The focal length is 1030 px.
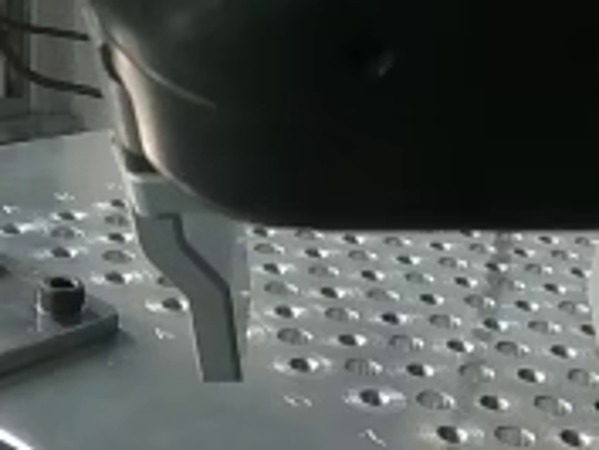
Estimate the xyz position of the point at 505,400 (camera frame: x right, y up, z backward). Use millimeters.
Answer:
(47, -40, -231)

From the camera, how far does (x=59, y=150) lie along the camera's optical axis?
0.361m

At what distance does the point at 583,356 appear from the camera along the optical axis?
258 mm

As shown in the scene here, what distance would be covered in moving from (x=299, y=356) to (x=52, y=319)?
0.056 m

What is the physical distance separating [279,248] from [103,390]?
10.1 centimetres

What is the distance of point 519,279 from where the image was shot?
304mm

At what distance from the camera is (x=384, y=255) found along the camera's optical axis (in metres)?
0.307

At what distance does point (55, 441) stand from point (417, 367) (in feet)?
0.294

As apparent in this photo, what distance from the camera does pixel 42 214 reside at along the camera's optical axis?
0.301m

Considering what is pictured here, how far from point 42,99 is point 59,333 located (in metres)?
2.029

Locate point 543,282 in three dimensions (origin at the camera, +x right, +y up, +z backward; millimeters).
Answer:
(73, -17, -305)

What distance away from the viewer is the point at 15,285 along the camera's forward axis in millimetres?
243

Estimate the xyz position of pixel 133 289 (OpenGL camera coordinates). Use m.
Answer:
(-0.042, -0.016, -0.261)

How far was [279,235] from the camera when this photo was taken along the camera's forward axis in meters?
0.311

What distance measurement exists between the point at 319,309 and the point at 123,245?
2.38 inches

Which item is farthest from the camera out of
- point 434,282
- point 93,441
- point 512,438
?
point 434,282

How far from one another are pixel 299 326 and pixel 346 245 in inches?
2.42

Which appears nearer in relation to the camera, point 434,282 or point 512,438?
point 512,438

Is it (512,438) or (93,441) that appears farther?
(512,438)

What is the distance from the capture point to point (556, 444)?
8.43 inches

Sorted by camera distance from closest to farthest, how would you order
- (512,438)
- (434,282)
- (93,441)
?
1. (93,441)
2. (512,438)
3. (434,282)

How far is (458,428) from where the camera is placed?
8.51 inches
